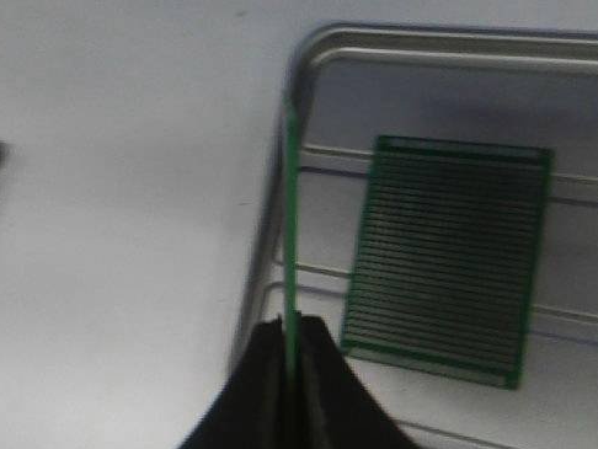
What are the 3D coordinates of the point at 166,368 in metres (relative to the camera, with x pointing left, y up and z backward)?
(0.051, -0.055, -0.234)

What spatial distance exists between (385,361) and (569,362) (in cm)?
5.8

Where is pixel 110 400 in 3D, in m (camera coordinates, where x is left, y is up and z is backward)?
(0.074, -0.068, -0.238)

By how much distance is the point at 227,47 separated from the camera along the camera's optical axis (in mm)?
250

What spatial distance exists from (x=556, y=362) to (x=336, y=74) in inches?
4.99

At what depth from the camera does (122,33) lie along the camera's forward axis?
264 millimetres

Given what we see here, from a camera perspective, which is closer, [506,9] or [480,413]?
[480,413]

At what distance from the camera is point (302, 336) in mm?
105

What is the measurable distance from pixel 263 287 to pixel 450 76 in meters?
0.104

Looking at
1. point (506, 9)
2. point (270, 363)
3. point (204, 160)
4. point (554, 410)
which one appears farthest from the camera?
point (204, 160)

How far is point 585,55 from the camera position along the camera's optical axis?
211 millimetres

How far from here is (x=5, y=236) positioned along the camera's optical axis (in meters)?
0.261

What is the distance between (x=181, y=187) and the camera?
0.245m

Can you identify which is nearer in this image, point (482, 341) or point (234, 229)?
point (482, 341)

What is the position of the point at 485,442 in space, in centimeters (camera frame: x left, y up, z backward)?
(-5.9, -6.9, -20.0)

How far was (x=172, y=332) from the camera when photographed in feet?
0.774

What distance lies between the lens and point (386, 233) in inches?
8.62

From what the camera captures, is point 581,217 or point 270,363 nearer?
point 270,363

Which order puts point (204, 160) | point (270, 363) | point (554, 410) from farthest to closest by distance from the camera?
point (204, 160) → point (554, 410) → point (270, 363)

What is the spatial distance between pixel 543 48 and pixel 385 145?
0.063 m

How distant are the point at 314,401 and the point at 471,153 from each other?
0.498 ft

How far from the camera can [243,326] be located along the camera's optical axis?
22.6 cm

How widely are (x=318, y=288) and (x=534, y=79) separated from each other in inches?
4.18
